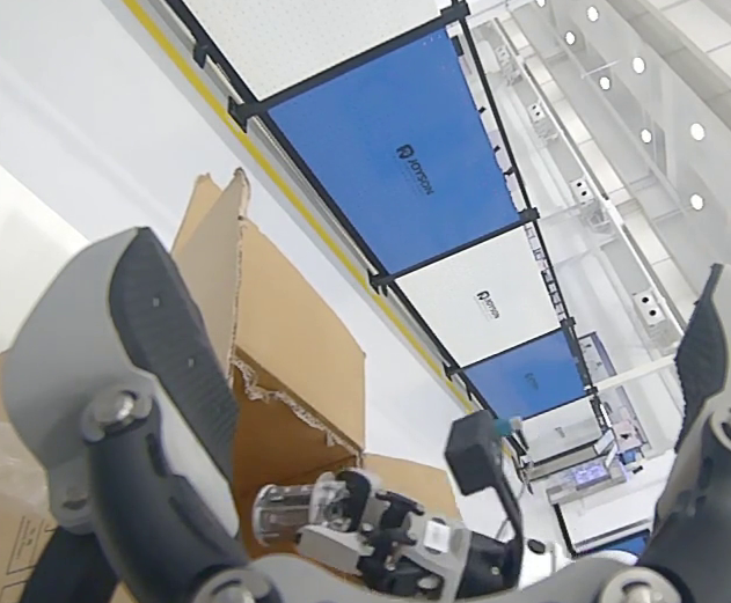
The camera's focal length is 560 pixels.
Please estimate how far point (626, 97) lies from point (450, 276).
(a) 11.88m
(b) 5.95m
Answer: (b) 5.95m
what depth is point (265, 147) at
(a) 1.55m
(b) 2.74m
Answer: (b) 2.74m
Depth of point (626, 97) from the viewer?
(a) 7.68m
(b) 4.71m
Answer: (a) 7.68m
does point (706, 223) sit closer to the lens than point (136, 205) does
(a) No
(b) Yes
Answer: (a) No
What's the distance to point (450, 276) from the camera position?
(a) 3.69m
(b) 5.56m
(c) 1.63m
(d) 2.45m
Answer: (a) 3.69m
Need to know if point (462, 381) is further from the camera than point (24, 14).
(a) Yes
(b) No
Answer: (a) Yes
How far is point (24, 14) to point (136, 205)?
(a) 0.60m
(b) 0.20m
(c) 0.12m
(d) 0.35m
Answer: (a) 0.60m
